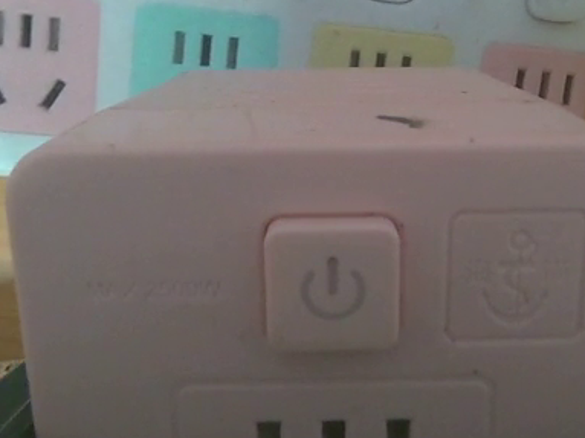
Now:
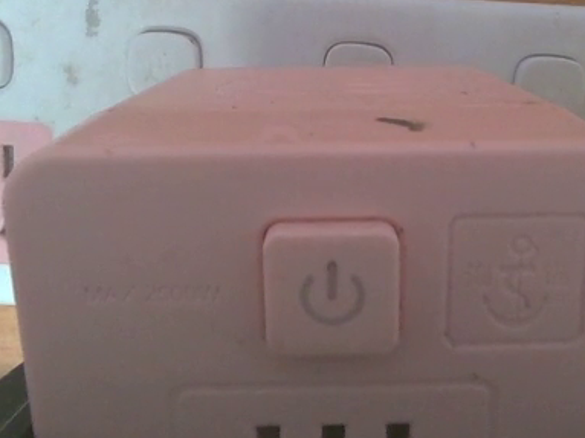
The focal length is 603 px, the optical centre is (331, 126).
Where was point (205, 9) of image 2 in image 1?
out of view
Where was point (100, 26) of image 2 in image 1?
out of view
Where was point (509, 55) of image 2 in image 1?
out of view
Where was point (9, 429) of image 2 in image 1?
on the gripper
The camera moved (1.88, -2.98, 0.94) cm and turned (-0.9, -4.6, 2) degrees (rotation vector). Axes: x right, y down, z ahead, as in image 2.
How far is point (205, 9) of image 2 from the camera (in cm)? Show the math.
Same point in image 1: out of view, so can't triangulate
Estimated depth ≈ 12.9 cm
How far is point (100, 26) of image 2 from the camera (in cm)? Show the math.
Same point in image 1: out of view, so can't triangulate
Estimated depth ≈ 12.9 cm
